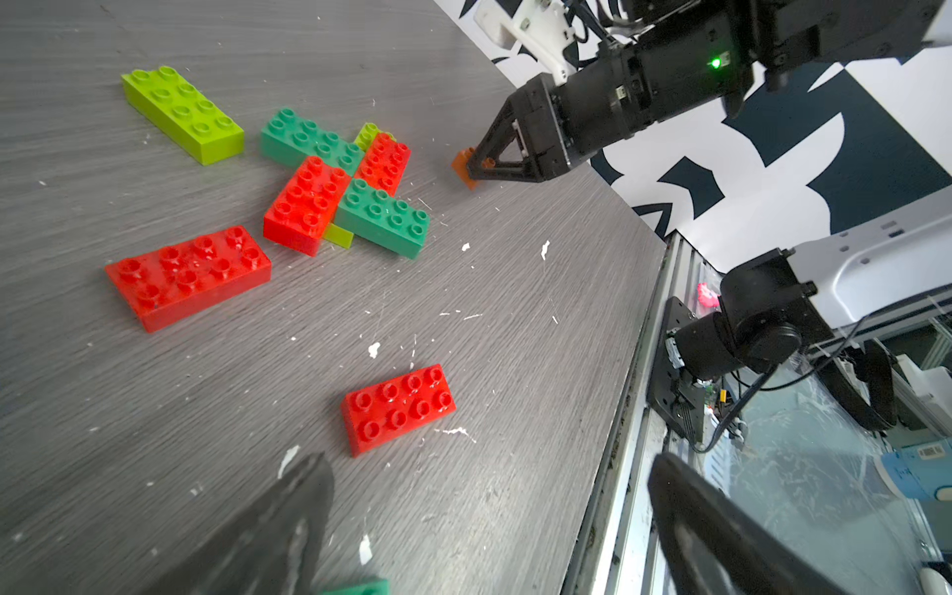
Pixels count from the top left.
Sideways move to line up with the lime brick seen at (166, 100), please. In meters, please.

0.213 meters left

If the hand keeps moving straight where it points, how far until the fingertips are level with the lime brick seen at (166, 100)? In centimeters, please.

18.9 centimeters

